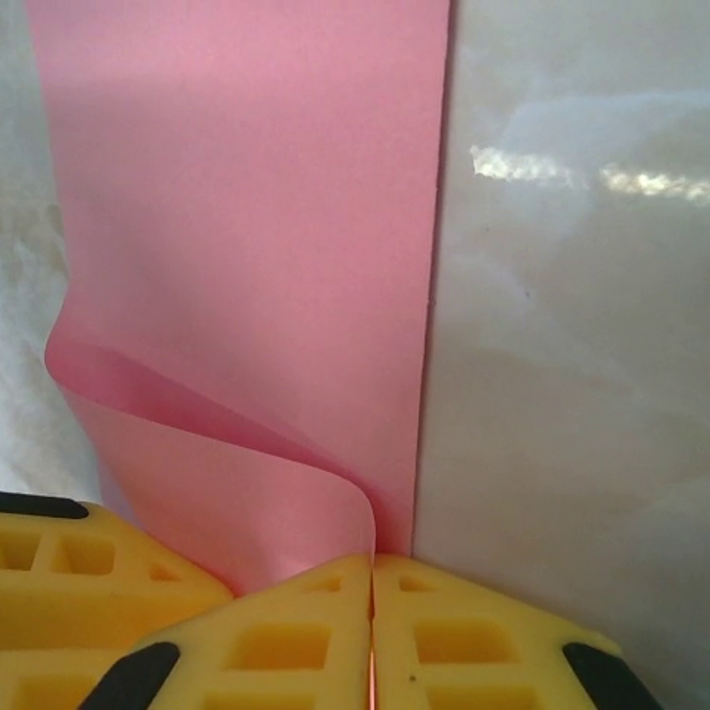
How far are you from the pink paper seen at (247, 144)? Measure from the fingertips.
a: 70 millimetres
b: 141 millimetres
c: 284 millimetres
d: 35 millimetres
Answer: a
